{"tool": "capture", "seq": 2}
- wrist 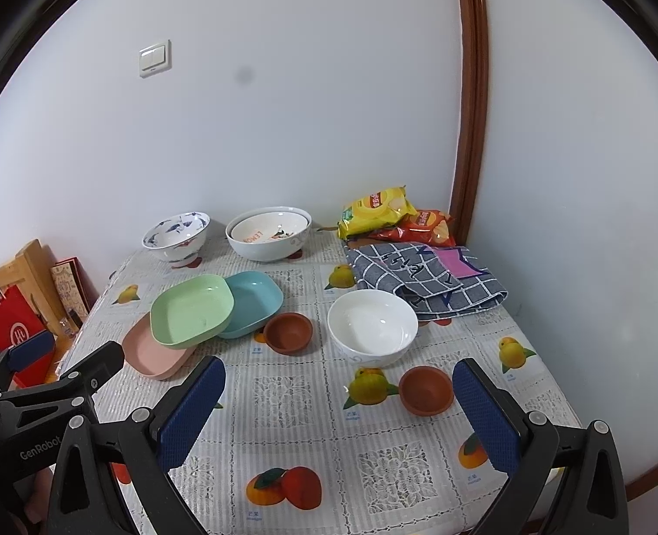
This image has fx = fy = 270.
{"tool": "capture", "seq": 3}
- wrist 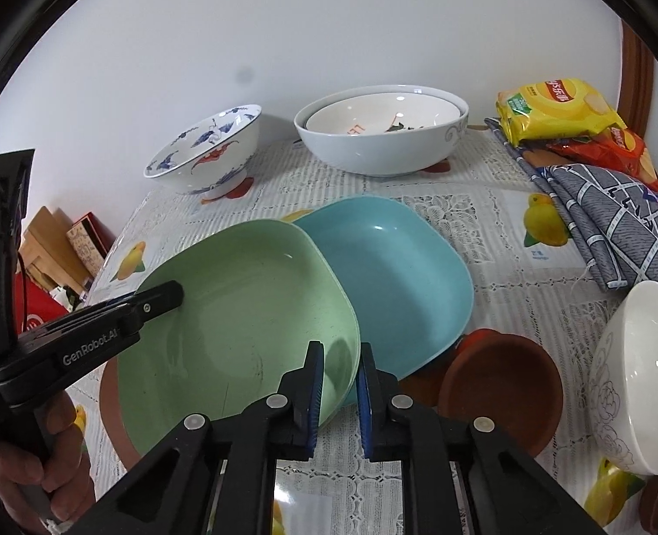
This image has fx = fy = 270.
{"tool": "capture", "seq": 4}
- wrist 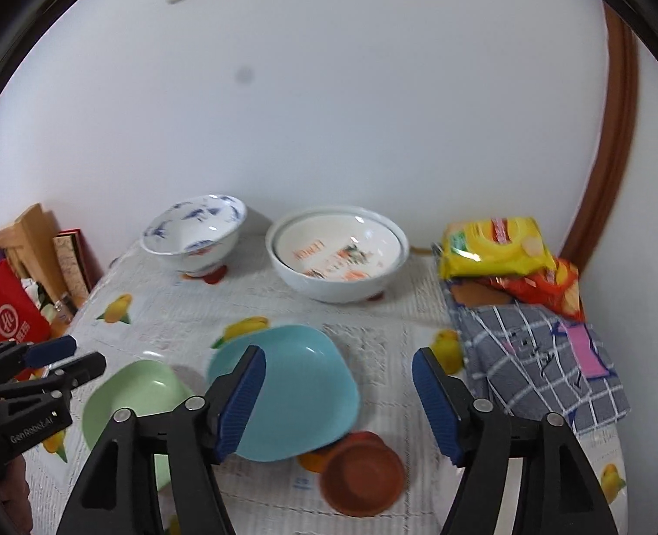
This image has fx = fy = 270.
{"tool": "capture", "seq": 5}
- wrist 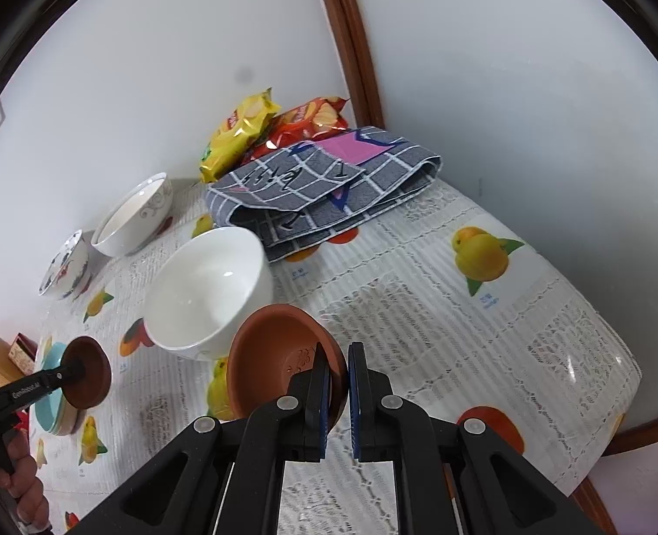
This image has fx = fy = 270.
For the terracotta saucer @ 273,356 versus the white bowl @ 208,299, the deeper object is the white bowl.
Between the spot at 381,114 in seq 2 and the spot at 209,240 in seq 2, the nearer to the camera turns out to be the spot at 381,114 in seq 2.
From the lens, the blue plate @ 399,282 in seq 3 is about 18.2 centimeters away.
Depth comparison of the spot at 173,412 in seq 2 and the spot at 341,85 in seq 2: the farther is the spot at 341,85 in seq 2.
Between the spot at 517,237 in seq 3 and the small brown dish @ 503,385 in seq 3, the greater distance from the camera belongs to the spot at 517,237 in seq 3.
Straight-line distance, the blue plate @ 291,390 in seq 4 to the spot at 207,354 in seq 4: 11.3 centimeters.
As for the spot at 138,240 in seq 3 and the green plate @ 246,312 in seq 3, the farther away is the spot at 138,240 in seq 3.
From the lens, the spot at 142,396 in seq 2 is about 29.2 centimeters away.
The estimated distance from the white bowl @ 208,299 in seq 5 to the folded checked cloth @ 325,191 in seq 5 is 16.6 centimeters.
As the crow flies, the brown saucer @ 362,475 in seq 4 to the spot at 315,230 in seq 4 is 35.7 centimeters.
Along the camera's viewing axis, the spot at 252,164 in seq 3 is 37.5 centimeters out.
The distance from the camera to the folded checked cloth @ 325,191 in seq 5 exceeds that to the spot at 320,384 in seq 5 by 19.2 centimeters.
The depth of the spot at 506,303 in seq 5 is 18.0 centimeters.
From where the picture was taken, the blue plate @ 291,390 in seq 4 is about 25.7 centimeters away.
